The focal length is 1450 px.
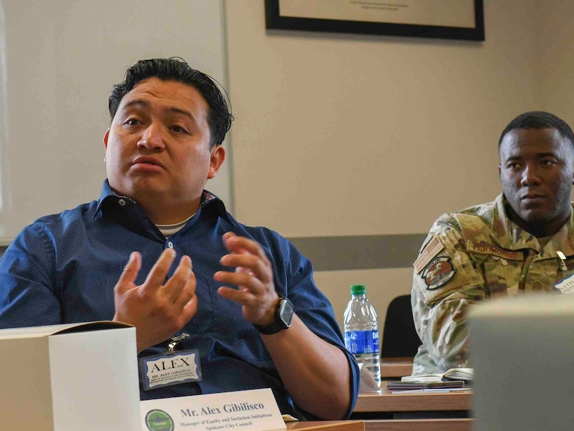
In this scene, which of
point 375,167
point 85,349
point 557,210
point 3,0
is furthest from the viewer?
point 375,167

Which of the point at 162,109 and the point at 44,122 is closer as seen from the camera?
the point at 162,109

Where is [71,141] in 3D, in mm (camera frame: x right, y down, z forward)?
(-724, -247, 4873)

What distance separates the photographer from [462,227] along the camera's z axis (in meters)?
3.93

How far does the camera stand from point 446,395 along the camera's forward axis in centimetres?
302

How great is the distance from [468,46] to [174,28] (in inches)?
55.4

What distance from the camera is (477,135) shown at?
597cm

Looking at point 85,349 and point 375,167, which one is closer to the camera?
point 85,349

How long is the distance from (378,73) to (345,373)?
11.2 ft

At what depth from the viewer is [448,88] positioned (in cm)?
589

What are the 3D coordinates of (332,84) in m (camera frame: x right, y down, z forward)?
(0.17, -0.51, 5.57)

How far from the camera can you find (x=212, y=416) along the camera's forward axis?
76.4 inches

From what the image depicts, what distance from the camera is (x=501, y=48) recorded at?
6.04 metres

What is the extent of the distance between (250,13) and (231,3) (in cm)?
9

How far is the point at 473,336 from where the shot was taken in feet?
2.50

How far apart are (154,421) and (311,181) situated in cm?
367

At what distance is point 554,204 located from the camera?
3.86m

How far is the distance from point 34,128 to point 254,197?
0.93 m

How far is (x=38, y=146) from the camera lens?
15.7ft

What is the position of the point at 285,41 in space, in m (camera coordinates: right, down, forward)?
(0.00, -0.66, 5.45)

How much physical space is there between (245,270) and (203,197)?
0.61 meters

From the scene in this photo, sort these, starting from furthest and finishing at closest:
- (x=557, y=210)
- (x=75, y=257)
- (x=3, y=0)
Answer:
(x=3, y=0)
(x=557, y=210)
(x=75, y=257)

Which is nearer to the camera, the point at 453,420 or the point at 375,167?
the point at 453,420
